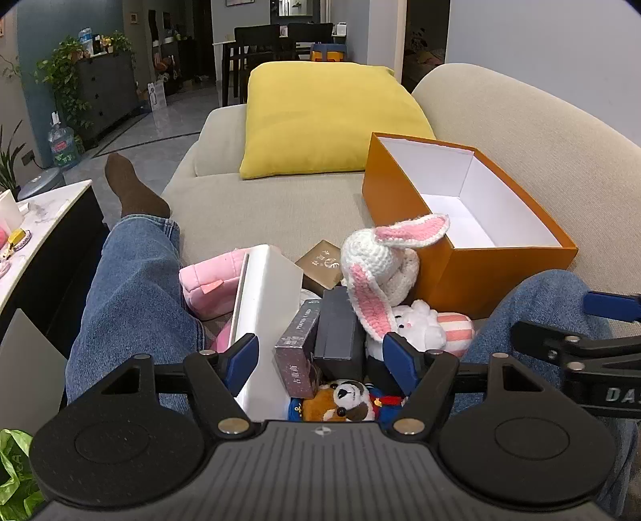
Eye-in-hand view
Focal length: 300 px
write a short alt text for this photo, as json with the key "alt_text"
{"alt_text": "a gripper in front of a person in jeans on a beige sofa, with soft toys, small boxes, an orange box and a yellow cushion"}
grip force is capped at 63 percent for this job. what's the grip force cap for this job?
the grip force is capped at 63 percent.
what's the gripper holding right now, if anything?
the gripper doesn't seem to be holding anything.
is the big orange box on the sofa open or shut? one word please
open
camera to the dark patterned box located at [299, 349] distance pls
I need it in mm.
From where the picture was taken, the dark patterned box located at [299, 349] is about 197 mm away.
Tell me the distance from the viewpoint to the pink pouch located at [208, 281]. I need it in mm.
Along the camera's viewing axis, the pink pouch located at [208, 281] is 272 mm out.
Of the two, the crocheted white-and-pink bunny located at [381, 261] and the yellow cushion located at [329, 120], which is closest to the camera?
Between the crocheted white-and-pink bunny located at [381, 261] and the yellow cushion located at [329, 120], the one more in the foreground is the crocheted white-and-pink bunny.
